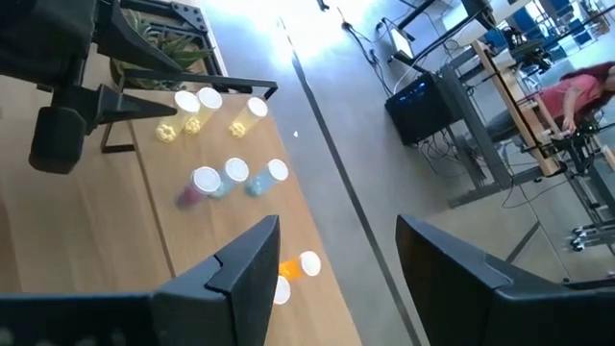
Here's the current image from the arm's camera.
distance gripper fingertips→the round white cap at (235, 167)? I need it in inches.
~9 inches.
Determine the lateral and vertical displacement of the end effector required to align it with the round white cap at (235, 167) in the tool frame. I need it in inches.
4 inches left; 2 inches down.
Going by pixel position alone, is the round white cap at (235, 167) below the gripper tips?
No.
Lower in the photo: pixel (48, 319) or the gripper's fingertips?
Pixel (48, 319).
